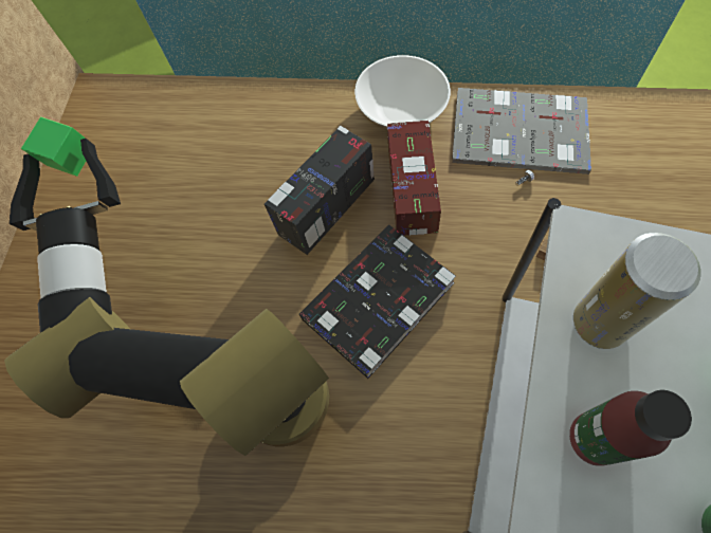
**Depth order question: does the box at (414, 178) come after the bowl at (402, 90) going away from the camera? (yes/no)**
No

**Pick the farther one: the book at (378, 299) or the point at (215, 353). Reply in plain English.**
the book at (378, 299)

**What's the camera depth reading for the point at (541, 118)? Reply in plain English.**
About 90.1 cm.

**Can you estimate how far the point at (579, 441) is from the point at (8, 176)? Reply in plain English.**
Approximately 92.4 cm.

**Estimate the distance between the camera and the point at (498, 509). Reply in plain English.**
Roughly 65.0 cm.

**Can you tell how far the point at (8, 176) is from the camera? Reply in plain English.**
88.2 cm or so.

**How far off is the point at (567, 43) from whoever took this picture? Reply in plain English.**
The point at (567, 43) sits about 124.5 cm away.

